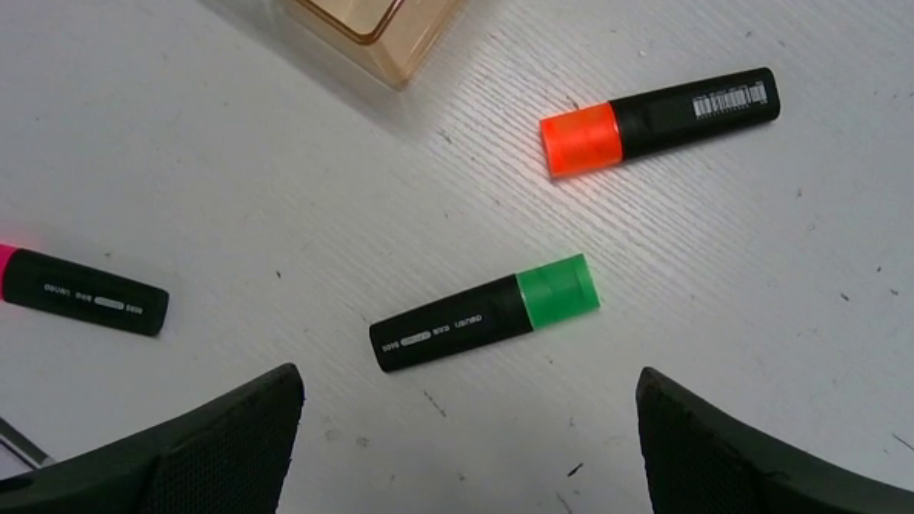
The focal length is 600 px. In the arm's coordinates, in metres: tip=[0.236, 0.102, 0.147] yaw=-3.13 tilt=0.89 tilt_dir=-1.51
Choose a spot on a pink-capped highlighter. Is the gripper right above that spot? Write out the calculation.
Pink-capped highlighter: at (36, 280)
Spot straight below the gripper: (498, 347)
Gap right in the picture ≈ -0.218 m
Gap up in the picture ≈ 0.031 m
Picture right, in the arm's axes = (cos(yaw), sin(yaw)) = (cos(-3.13), sin(-3.13)) = (-1.000, -0.012)
Picture up, in the arm's axes = (-sin(yaw), cos(yaw)) = (0.012, -1.000)
Move = gap right × picture right + gap up × picture up = -0.218 × (-1.000, -0.012) + 0.031 × (0.012, -1.000) = (0.218, -0.028) m
Target = tip + move = (0.236, 0.102) + (0.218, -0.028) = (0.454, 0.074) m
Distance to move = √(0.218² + (-0.028)²) = 0.220 m
Lined up (within 0.02 m)? 0.220 ≥ 0.02, so no
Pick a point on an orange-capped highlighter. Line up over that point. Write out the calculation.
Orange-capped highlighter: at (596, 137)
Spot straight below the gripper: (498, 347)
Gap right in the picture ≈ 0.043 m
Gap up in the picture ≈ 0.093 m
Picture right, in the arm's axes = (cos(yaw), sin(yaw)) = (cos(-3.13), sin(-3.13)) = (-1.000, -0.012)
Picture up, in the arm's axes = (-sin(yaw), cos(yaw)) = (0.012, -1.000)
Move = gap right × picture right + gap up × picture up = 0.043 × (-1.000, -0.012) + 0.093 × (0.012, -1.000) = (-0.042, -0.094) m
Target = tip + move = (0.236, 0.102) + (-0.042, -0.094) = (0.194, 0.008) m
Distance to move = √((-0.042)² + (-0.094)²) = 0.103 m
Lined up to begin with (within 0.02 m)? 0.103 ≥ 0.02, so no
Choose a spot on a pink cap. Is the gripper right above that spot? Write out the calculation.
Pink cap: at (5, 250)
Spot straight below the gripper: (498, 347)
Gap right in the picture ≈ -0.235 m
Gap up in the picture ≈ 0.045 m
Picture right, in the arm's axes = (cos(yaw), sin(yaw)) = (cos(-3.13), sin(-3.13)) = (-1.000, -0.012)
Picture up, in the arm's axes = (-sin(yaw), cos(yaw)) = (0.012, -1.000)
Move = gap right × picture right + gap up × picture up = -0.235 × (-1.000, -0.012) + 0.045 × (0.012, -1.000) = (0.236, -0.042) m
Target = tip + move = (0.236, 0.102) + (0.236, -0.042) = (0.472, 0.060) m
Distance to move = √(0.236² + (-0.042)²) = 0.240 m
Lined up (within 0.02 m)? 0.240 ≥ 0.02, so no
